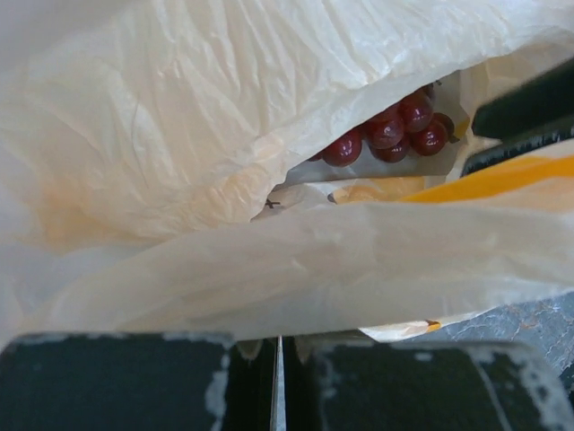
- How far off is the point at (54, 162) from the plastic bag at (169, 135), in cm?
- Somewhere around 4.1 centimetres.
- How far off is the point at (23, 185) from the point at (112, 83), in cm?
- Somewhere around 4.7 centimetres.
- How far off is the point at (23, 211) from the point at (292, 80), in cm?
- Somewhere around 10.1 centimetres.
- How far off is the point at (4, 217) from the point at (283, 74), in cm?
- Somewhere around 10.5 centimetres.
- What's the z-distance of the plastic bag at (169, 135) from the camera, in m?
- It's 0.124 metres away.
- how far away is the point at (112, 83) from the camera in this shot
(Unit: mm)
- Depth: 124 millimetres.
